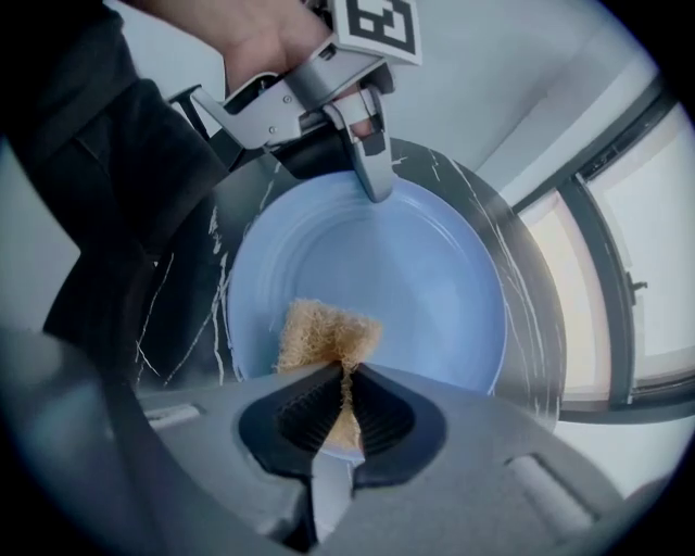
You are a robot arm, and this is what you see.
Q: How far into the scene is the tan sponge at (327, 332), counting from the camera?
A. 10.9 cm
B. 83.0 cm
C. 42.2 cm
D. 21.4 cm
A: A. 10.9 cm
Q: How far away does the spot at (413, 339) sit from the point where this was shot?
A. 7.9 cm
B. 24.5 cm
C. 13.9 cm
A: C. 13.9 cm
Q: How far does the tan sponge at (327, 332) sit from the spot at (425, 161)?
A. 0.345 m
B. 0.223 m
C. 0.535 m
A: A. 0.345 m
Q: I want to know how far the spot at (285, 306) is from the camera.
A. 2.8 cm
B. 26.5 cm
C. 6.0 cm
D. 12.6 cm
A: D. 12.6 cm
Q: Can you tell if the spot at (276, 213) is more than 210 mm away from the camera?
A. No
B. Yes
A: A. No
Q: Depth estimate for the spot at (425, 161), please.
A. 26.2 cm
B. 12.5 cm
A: A. 26.2 cm
